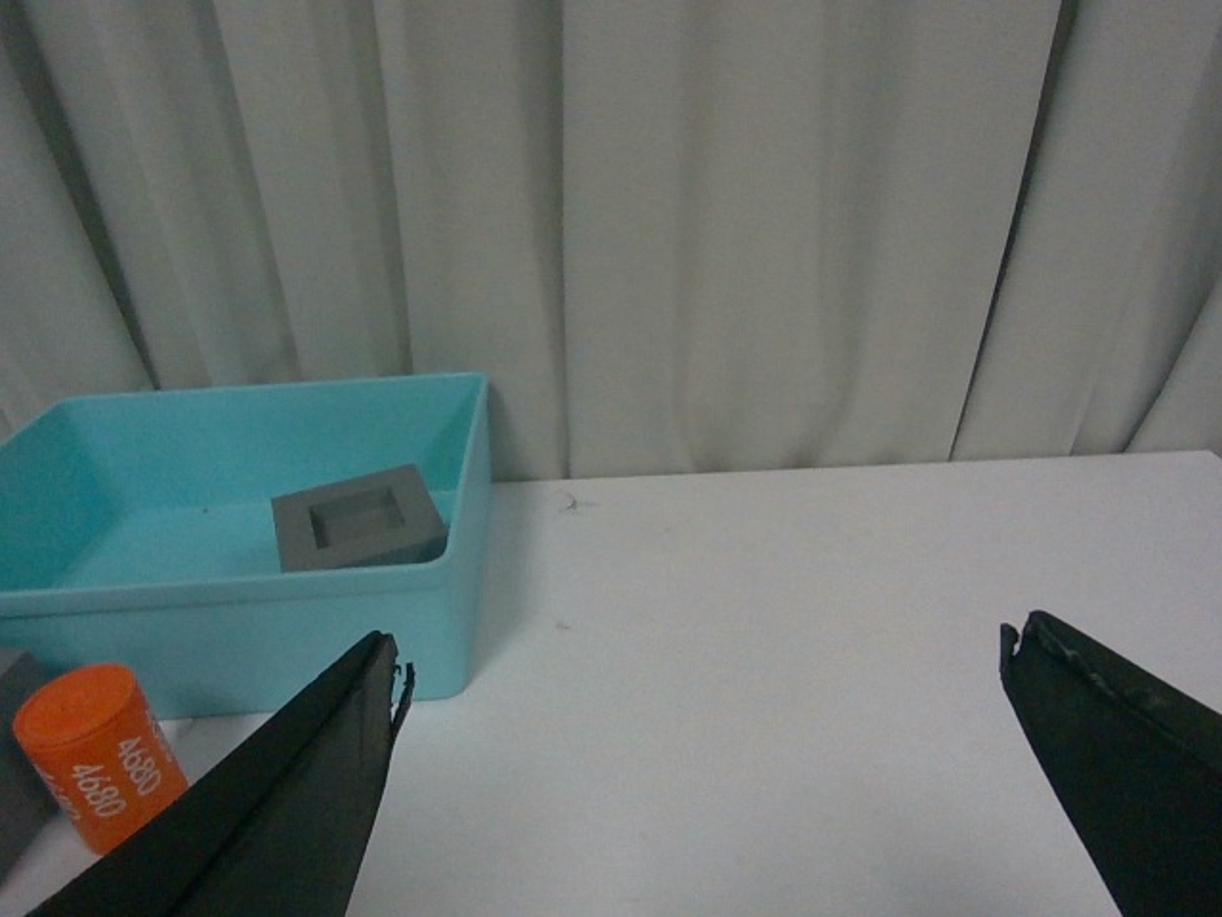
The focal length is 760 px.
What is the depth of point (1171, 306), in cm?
57.0
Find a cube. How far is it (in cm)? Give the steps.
Position in the image: (359, 522)
Opposite edges: (278, 547), (433, 508)
Size in the image = √((433 - 278)² + (547 - 508)²) = 160 px
Actual size ≈ 8.8 cm
Distance = focal length × actual size / size in the image = 760 × 8.8 / 160 = 41.8 cm
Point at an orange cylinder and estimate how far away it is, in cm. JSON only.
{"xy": [96, 755], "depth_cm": 32.0}
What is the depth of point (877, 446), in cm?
62.9
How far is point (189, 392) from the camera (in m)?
0.554
